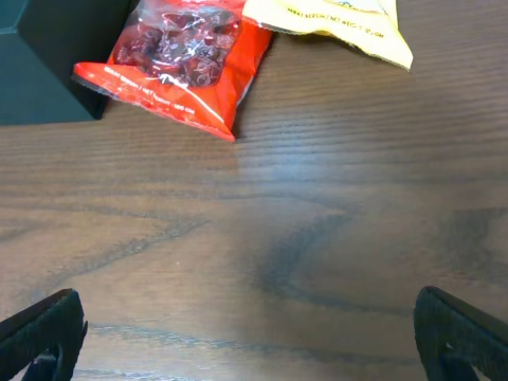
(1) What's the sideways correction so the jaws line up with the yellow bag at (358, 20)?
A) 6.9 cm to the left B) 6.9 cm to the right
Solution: B)
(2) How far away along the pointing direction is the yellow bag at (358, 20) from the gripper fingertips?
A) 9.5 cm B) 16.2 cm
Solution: B)
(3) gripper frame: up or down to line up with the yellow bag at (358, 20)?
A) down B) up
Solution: B)
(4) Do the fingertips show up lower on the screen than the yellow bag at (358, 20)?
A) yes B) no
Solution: A)
